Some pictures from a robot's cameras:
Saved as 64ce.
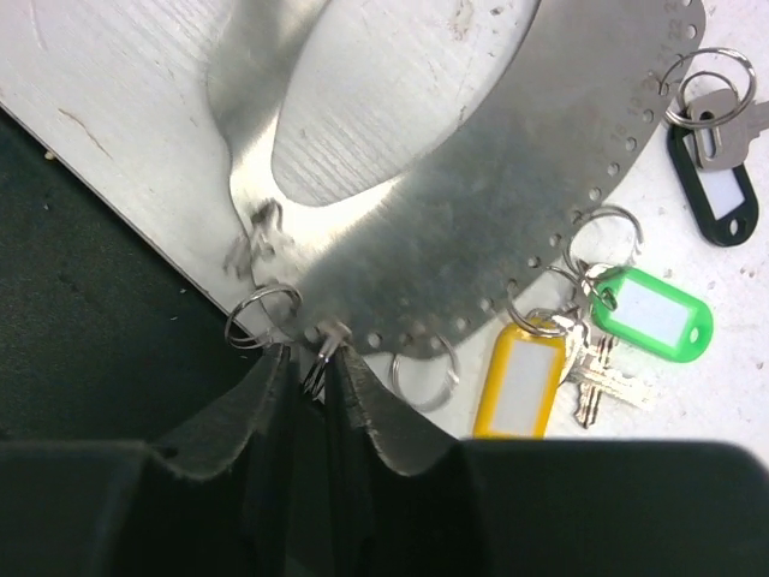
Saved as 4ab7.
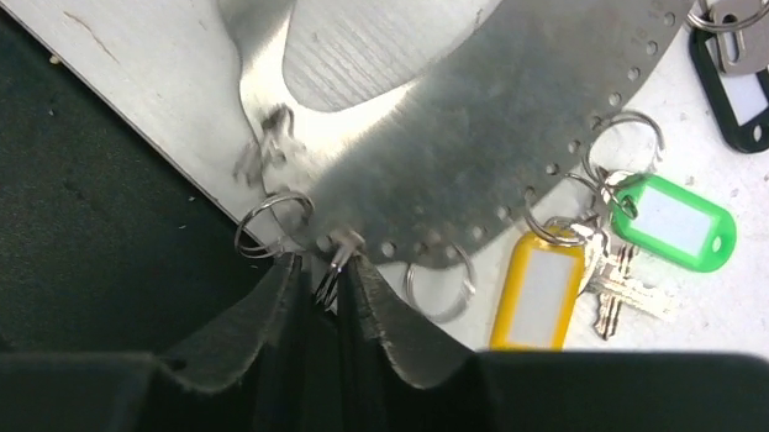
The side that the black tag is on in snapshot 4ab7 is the right.
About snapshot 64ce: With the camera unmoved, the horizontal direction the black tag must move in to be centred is left.
